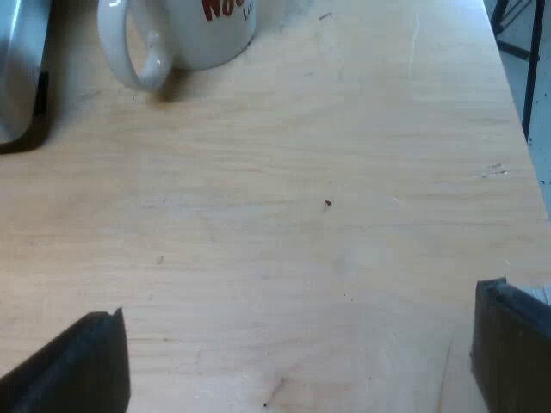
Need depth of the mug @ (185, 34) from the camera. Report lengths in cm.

31.7

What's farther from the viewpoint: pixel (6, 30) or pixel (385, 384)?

pixel (6, 30)

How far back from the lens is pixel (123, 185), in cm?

31.1

